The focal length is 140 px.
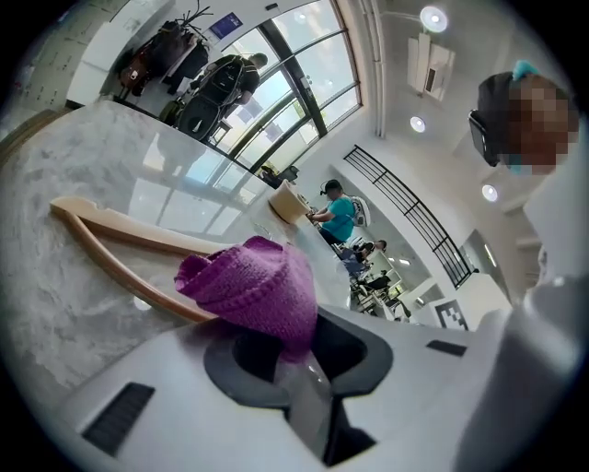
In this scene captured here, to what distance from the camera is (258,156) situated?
134.56 inches

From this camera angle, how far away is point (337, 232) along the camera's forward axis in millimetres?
1847

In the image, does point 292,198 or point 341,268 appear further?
point 341,268

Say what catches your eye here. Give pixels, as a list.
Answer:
- cloth (254, 286)
- hanger (97, 253)

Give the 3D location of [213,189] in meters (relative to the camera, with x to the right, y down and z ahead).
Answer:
(-0.160, -0.090, 0.250)

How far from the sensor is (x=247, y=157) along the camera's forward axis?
325.7 centimetres

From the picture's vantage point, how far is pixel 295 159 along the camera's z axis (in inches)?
164.35

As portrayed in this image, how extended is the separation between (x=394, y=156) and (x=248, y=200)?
592.9 cm

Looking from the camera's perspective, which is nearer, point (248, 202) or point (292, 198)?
point (248, 202)

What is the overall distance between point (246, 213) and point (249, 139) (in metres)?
3.53

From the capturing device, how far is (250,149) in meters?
3.14

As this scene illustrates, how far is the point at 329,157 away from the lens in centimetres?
446.1

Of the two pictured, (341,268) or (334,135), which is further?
(334,135)

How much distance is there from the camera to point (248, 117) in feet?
8.02

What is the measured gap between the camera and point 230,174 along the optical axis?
1.286 feet

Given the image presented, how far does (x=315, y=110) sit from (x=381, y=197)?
10.874 feet

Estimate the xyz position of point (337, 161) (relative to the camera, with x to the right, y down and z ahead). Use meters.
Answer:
(1.706, -2.761, 4.807)

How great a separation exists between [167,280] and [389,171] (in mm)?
5672
